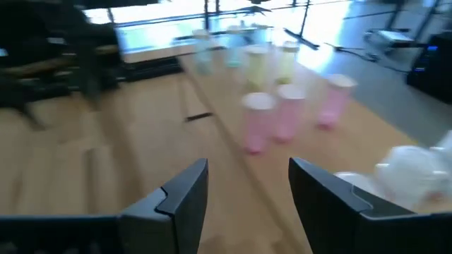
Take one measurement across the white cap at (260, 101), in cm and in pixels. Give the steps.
Real span ≈ 2.9 cm
Endpoints: (242, 101), (274, 101)
Span in pixels = 274 - 242 = 32 px
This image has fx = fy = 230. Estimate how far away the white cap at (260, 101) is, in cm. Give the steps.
Depth = focal length * real span / span in pixels = 230 * 2.9 / 32 = 20.8 cm
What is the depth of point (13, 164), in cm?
40.0
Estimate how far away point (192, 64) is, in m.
0.391
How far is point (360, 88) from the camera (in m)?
2.266
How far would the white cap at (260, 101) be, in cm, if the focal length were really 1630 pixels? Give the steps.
Depth = focal length * real span / span in pixels = 1630 * 2.9 / 32 = 147.7 cm
